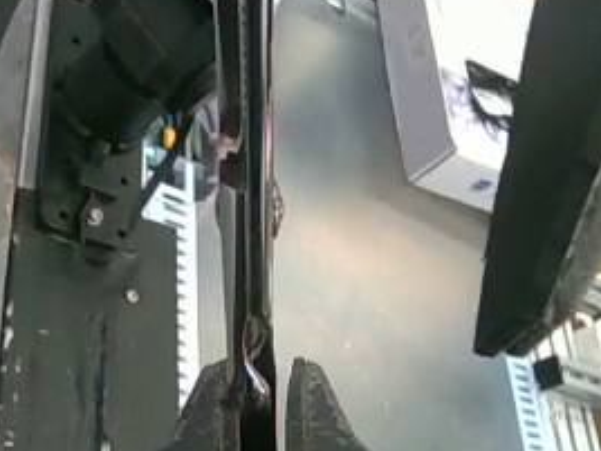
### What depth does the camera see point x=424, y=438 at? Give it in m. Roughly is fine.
0.67

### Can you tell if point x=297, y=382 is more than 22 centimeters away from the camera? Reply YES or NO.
NO.

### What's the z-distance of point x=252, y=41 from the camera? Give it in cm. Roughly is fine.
10

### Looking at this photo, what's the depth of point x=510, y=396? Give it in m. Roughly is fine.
0.77

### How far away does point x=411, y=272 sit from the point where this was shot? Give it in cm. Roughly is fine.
75

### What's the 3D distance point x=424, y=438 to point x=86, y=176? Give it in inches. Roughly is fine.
13

